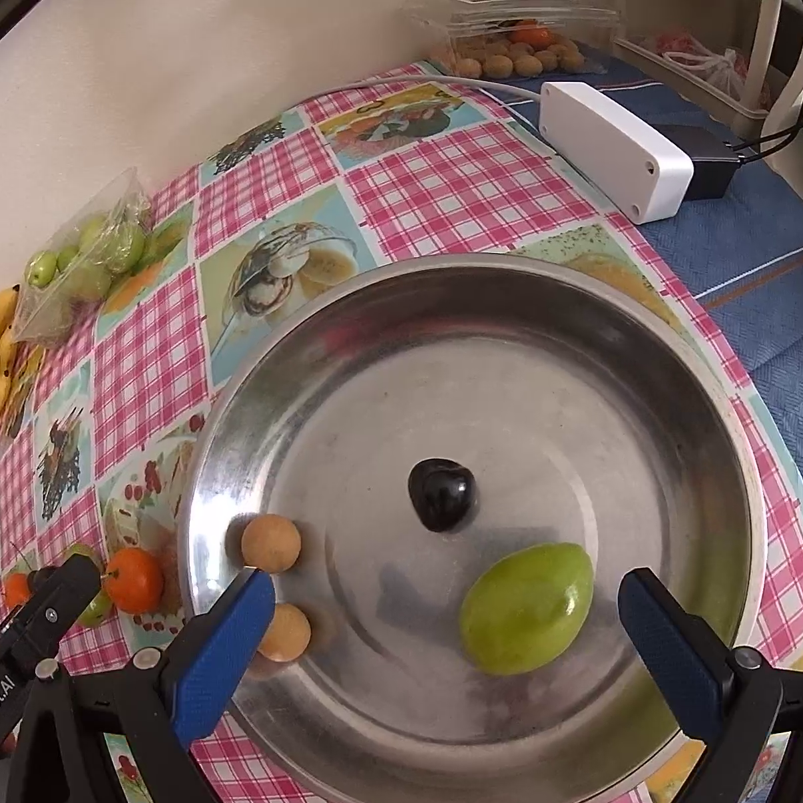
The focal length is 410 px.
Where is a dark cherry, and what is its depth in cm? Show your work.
Position in the image: (441, 495)
Opposite edges: (442, 459), (442, 533)
Size in pixels = 533 - 459 = 74 px
Physical size: about 2.8 cm
Depth = focal length * physical size / size in pixels = 410 * 2.8 / 74 = 15.5 cm
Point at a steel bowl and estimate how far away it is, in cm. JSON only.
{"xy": [699, 410], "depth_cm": 13.2}
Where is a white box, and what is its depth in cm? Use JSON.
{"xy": [614, 150], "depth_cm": 16.5}
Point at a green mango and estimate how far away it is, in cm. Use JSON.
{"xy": [526, 606], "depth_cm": 12.1}
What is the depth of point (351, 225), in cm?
21.6
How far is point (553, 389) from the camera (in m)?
0.169
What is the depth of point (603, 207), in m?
0.193
